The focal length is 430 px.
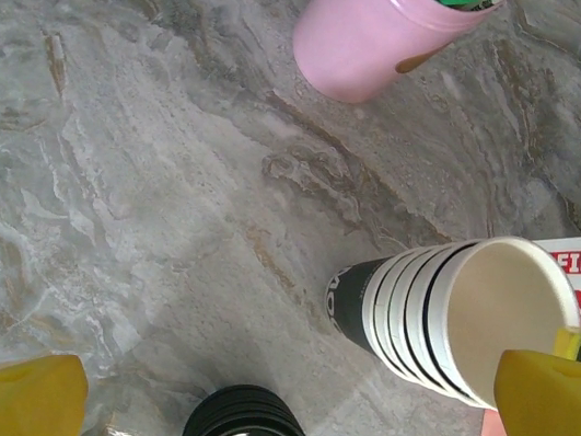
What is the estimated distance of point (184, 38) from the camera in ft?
1.196

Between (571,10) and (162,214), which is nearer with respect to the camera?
(162,214)

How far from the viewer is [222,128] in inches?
14.44

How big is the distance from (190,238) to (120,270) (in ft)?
0.193

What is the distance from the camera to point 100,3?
0.346 meters

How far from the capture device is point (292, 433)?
273 millimetres

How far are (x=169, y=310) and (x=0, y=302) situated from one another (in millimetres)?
119

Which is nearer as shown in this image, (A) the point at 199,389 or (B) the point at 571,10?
(A) the point at 199,389

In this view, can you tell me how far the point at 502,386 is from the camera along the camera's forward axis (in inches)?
3.65

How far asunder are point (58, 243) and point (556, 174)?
50.1cm

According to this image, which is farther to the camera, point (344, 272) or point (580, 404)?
point (344, 272)

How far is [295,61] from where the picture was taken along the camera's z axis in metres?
0.394

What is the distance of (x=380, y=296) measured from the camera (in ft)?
0.882

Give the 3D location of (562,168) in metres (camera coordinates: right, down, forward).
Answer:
(0.305, -0.056, 0.482)

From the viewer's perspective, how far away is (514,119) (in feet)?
1.536

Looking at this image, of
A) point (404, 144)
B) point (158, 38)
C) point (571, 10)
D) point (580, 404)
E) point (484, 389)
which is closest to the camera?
point (580, 404)

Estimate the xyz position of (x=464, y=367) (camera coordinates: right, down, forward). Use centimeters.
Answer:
(8.4, 7.3, 21.0)

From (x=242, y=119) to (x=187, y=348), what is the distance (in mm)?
196

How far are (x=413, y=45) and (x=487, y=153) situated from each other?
0.201 m

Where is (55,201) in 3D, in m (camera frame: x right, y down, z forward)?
(-0.179, -0.013, 0.321)

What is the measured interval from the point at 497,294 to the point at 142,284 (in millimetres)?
251

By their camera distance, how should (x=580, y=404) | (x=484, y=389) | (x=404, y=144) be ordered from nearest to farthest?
(x=580, y=404) < (x=484, y=389) < (x=404, y=144)

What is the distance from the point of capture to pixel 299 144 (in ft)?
1.271
